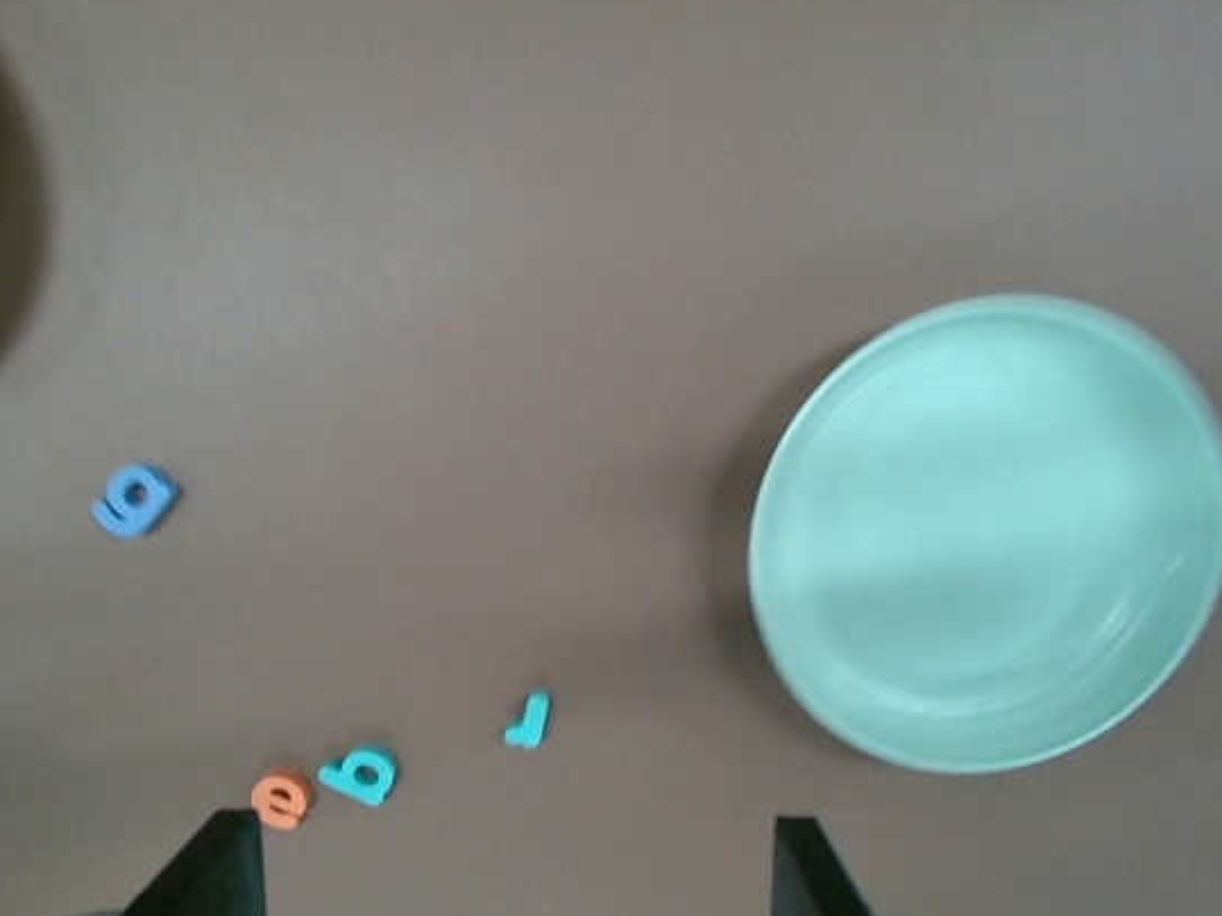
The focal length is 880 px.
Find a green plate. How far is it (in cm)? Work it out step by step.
Location: (994, 529)
Opposite edges: (832, 375), (1150, 693)
Size in the image = sqrt((1150 - 832)^2 + (693 - 375)^2) = 450 px
Actual size: about 19.5 cm
Depth = focal length * actual size / size in the image = 880 * 19.5 / 450 = 38.1 cm
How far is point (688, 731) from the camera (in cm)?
40.2
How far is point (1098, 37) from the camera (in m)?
0.344
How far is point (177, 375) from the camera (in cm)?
37.2
